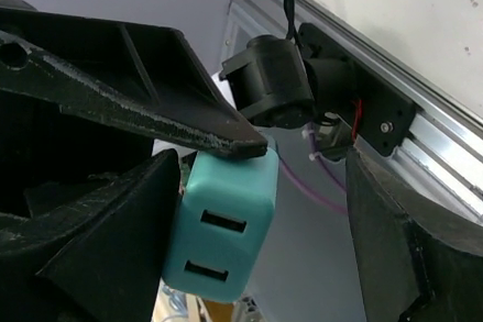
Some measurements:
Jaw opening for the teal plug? 2.4 cm.
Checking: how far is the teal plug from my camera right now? 11.3 cm.
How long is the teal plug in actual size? 4.0 cm.
